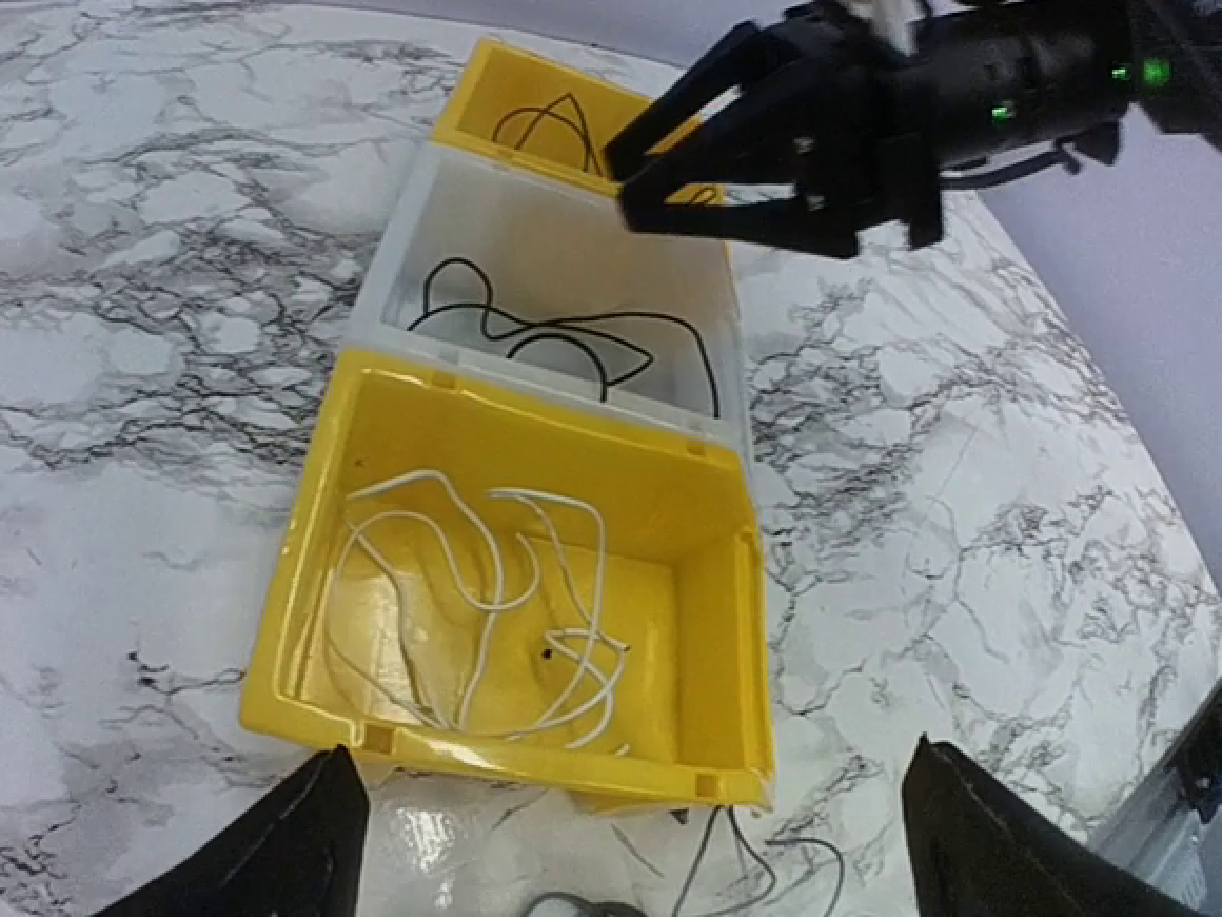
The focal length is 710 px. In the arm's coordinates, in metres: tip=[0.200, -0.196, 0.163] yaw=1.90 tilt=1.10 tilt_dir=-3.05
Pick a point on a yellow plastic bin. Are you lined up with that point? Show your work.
Yellow plastic bin: pixel (327, 675)
Spot straight below the gripper: (442, 828)
Gap right in the picture ≈ -0.045 m
Gap up in the picture ≈ 0.047 m
Picture right, in the arm's axes = (cos(yaw), sin(yaw)) = (cos(1.90), sin(1.90)) = (-0.323, 0.946)
Picture up, in the arm's axes = (-sin(yaw), cos(yaw)) = (-0.946, -0.323)
Move = gap right × picture right + gap up × picture up = -0.045 × (-0.323, 0.946) + 0.047 × (-0.946, -0.323) = (-0.030, -0.058) m
Target = tip + move = (0.200, -0.196) + (-0.030, -0.058) = (0.170, -0.254) m
Length of the move = √((-0.030)² + (-0.058)²) = 0.065 m
Lined up (within 0.02 m)? 0.065 ≥ 0.02, so no
